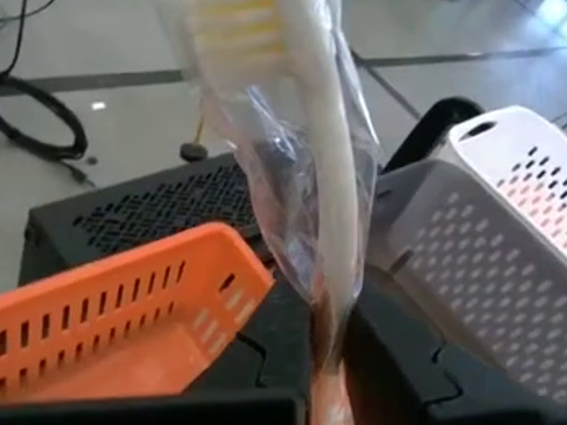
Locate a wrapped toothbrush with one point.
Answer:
(268, 114)

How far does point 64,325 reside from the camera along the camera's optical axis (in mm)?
186

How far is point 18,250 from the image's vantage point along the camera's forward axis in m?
1.170

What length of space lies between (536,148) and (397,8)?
3.390 meters

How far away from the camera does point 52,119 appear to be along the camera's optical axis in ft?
4.731

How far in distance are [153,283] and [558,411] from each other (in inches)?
7.23

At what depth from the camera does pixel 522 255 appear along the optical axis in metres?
0.282

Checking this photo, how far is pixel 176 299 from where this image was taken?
8.80 inches

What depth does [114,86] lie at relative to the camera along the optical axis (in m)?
1.701

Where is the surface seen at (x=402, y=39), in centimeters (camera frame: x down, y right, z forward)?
(-103.9, 71.1, 313.5)

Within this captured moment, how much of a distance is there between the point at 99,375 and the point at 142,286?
4.2 cm

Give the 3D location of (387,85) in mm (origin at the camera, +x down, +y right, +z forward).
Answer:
(-627, 510, 2575)

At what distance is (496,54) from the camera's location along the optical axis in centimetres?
370.8

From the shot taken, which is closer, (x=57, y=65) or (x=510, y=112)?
(x=510, y=112)

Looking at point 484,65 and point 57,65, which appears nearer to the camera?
point 57,65

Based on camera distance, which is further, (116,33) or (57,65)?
(116,33)

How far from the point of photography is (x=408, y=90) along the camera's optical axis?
2642 mm

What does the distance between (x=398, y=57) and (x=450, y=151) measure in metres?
2.791
